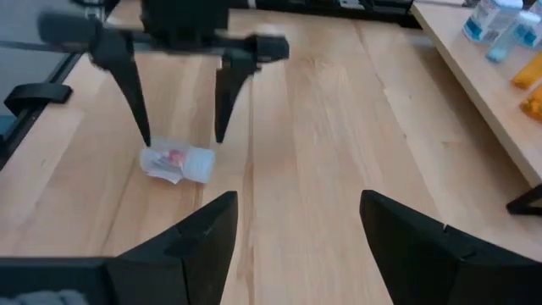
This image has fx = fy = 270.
Tool tip up/down in camera frame to the white cap at (x=526, y=18):
up
fingertip-to-white cap at (x=526, y=18) lateral offset:
309 millimetres right
gripper advance to level with the white cap at (x=526, y=18):
286 millimetres
